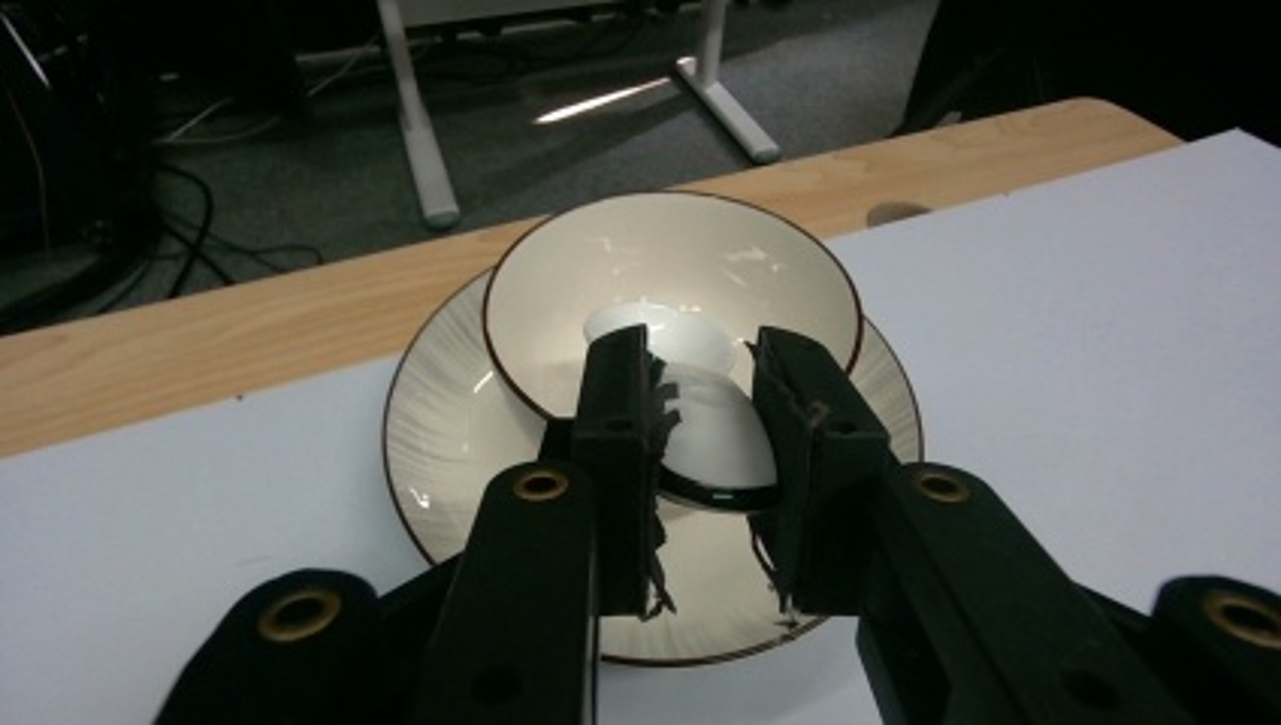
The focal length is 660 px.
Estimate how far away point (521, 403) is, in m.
0.17
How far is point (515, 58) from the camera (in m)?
1.83
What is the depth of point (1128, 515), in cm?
23.5
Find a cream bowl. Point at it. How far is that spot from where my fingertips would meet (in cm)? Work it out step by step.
Where the fingertips would meet: pixel (696, 406), depth ~ 11.4 cm
Cream bowl: pixel (687, 252), depth ~ 24.0 cm
Ahead = object depth - fingertip depth = 24.0 - 11.4 = 12.6 cm
Right of the fingertips ~ 0.7 cm
Down from the fingertips ~ -4.8 cm
Distance = sqrt(ahead**2 + right**2 + down**2) = sqrt(12.6**2 + 0.7**2 + (-4.8)**2) = 13.5 cm
